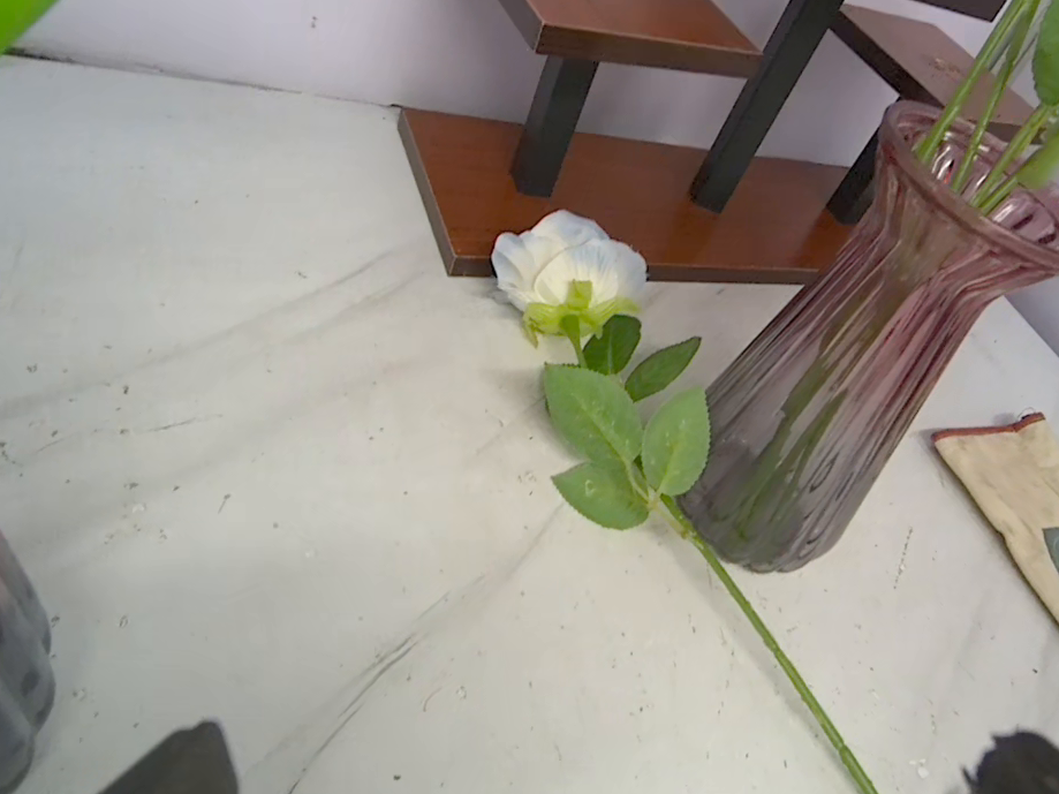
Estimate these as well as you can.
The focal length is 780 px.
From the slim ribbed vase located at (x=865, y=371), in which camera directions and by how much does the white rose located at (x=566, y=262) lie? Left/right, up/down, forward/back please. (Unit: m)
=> Left by 0.138 m / up by 0.055 m / forward by 0.109 m.
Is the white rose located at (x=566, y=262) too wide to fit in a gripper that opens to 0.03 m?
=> Yes.
